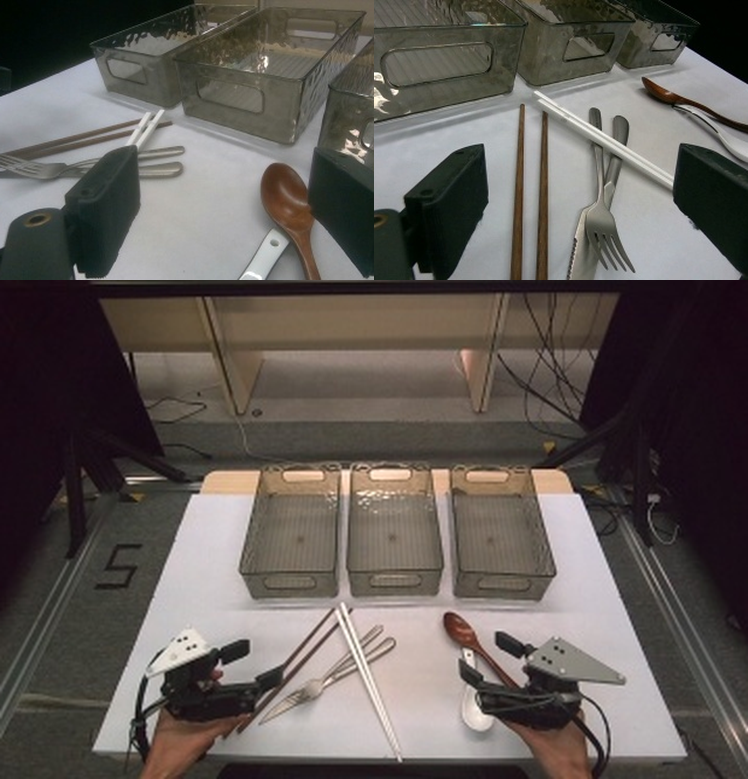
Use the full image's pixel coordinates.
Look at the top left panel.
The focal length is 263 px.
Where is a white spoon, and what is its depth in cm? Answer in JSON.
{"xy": [257, 268], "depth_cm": 16.8}
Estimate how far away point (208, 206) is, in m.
0.229
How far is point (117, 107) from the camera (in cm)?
38.8
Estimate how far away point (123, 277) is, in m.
0.188
